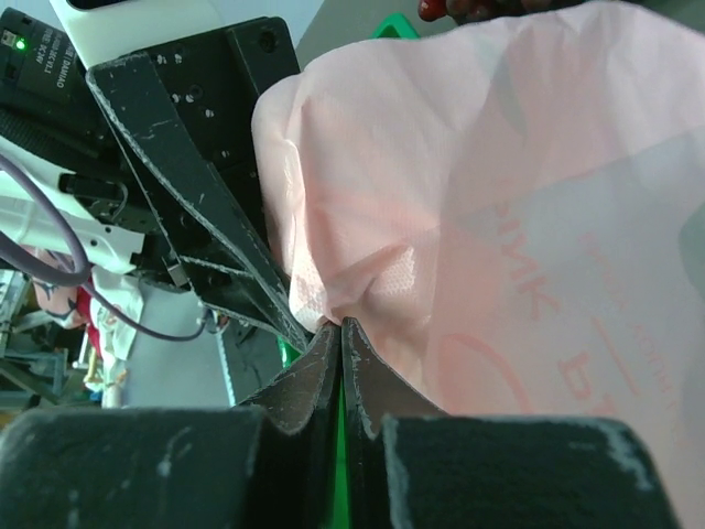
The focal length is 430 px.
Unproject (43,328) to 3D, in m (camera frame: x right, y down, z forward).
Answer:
(-2.192, 0.431, 3.028)

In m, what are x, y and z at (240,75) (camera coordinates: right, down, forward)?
(-0.045, -0.077, 0.172)

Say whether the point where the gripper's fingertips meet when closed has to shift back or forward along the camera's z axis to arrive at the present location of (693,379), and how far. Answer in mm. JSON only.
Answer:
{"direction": "forward", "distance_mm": 61}

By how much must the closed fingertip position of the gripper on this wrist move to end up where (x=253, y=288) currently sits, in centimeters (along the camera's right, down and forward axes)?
(-3.4, -1.3, 1.6)

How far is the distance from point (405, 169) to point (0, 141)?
0.854 ft

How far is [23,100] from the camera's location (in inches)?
7.83

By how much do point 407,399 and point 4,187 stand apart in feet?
1.100

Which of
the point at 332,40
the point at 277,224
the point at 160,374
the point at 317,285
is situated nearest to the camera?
the point at 317,285

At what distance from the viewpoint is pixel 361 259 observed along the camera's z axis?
14.9 cm

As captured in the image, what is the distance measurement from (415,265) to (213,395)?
1.644 feet

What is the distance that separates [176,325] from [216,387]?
190 mm

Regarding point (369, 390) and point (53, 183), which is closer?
point (369, 390)

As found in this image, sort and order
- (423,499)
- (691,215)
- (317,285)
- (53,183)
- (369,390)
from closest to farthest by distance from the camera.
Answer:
(423,499) → (369,390) → (317,285) → (691,215) → (53,183)

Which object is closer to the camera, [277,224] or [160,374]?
[277,224]

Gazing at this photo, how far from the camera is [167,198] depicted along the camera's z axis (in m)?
0.170

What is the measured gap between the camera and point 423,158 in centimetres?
16.8

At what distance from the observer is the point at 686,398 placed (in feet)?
0.686

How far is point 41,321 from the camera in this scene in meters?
2.849

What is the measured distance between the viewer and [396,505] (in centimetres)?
3.1

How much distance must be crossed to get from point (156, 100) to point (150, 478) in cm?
14.9

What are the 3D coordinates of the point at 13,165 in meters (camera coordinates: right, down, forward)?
(-0.217, -0.066, 0.273)

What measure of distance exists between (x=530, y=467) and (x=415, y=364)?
0.135m

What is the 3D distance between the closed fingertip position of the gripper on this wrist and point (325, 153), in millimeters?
63

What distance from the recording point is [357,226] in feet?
0.504

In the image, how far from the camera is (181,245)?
179mm

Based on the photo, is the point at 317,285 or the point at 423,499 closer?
the point at 423,499

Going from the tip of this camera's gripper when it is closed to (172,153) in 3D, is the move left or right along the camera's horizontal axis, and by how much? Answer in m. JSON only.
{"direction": "left", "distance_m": 0.059}
